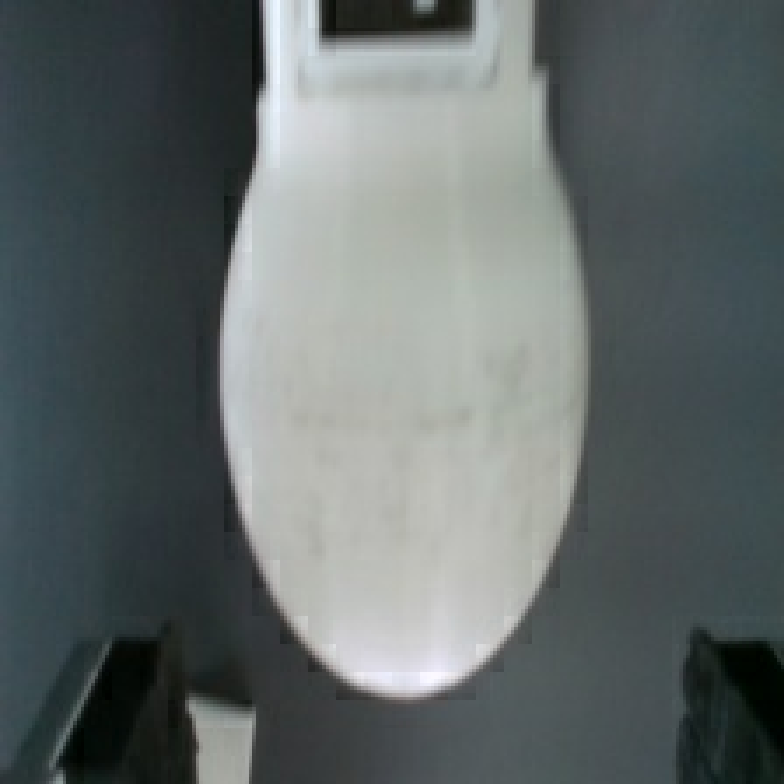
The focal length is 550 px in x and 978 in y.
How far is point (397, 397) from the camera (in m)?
0.068
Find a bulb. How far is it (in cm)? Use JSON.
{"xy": [404, 337], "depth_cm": 6.8}
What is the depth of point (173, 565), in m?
0.136
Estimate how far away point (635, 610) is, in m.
0.154
